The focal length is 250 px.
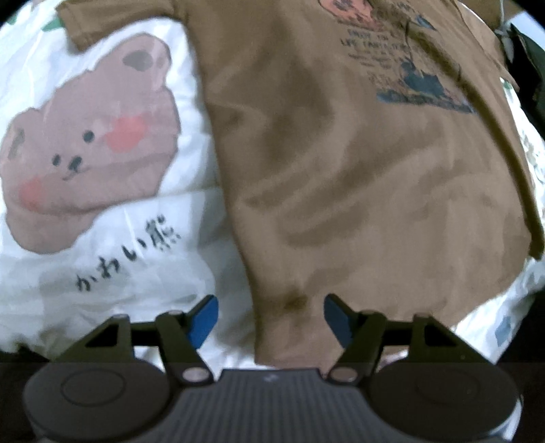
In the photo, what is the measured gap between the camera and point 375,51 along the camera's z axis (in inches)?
8.24

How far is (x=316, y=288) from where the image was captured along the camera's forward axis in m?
0.181

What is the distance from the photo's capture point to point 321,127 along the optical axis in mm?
179

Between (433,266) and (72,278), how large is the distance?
32.8 cm

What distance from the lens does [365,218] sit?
190 mm

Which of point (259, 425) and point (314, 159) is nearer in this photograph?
point (259, 425)

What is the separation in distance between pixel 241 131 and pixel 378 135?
0.119m

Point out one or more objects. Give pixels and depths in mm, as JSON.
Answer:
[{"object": "bear", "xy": [92, 147], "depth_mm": 165}, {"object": "brown T-shirt", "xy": [341, 170], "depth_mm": 185}]

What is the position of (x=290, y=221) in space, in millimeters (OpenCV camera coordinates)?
(14, -13, 174)

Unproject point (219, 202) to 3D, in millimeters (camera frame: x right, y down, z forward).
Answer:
(-37, -27, 181)

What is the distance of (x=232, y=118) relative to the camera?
0.575 ft

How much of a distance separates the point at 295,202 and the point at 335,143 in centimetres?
5.9

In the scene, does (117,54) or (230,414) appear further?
(117,54)

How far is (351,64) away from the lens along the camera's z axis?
0.199 m

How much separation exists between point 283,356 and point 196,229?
0.115m

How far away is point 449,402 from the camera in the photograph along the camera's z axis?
41 millimetres

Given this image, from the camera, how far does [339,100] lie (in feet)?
0.611
